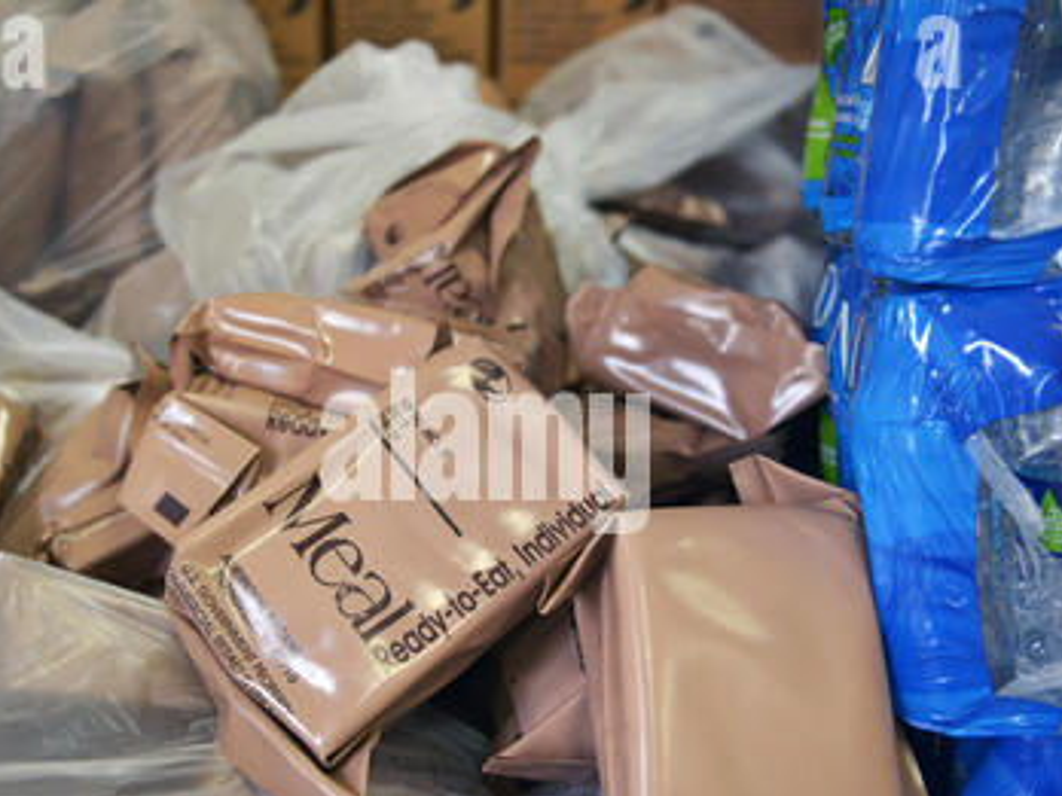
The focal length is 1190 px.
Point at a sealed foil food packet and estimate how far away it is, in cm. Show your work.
Location: (379, 571)
Opposite edges: (227, 742), (544, 407)
Size in pixels = √((544 - 227)² + (742 - 407)²) = 461 px
Real size ≈ 24.5 cm
Distance from the camera = focal length · real size / size in pixels = 1190 · 24.5 / 461 = 63.2 cm
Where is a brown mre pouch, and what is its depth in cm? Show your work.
Location: (697, 352)
Opposite edges: (569, 312), (825, 388)
Size in pixels = √((825 - 569)² + (388 - 312)²) = 267 px
Real size ≈ 18.2 cm
Distance from the camera = focal length · real size / size in pixels = 1190 · 18.2 / 267 = 81.1 cm
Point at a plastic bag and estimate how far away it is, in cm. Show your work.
Location: (346, 172)
Opposite edges: (157, 215), (547, 147)
Size in pixels = √((547 - 157)² + (215 - 147)²) = 396 px
Real size ≈ 32.8 cm
Distance from the camera = focal length · real size / size in pixels = 1190 · 32.8 / 396 = 98.6 cm
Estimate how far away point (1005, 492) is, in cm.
65.6
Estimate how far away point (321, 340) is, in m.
0.761
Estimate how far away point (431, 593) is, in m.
0.625
